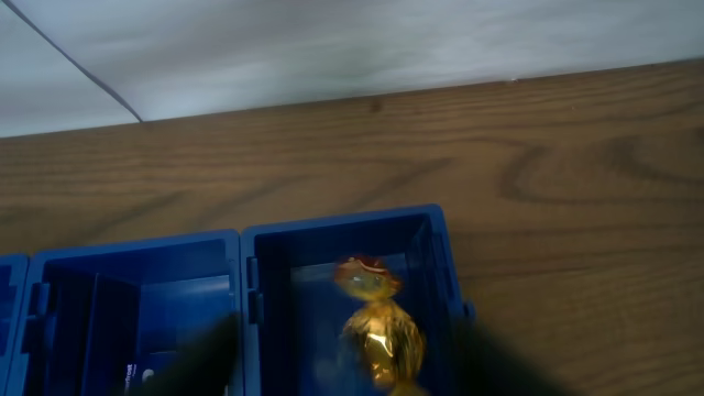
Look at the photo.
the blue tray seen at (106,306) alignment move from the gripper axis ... 14.1 cm to the left, then 7.6 cm down
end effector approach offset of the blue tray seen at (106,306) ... 7.5 cm
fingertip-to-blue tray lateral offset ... 14.1 cm to the left
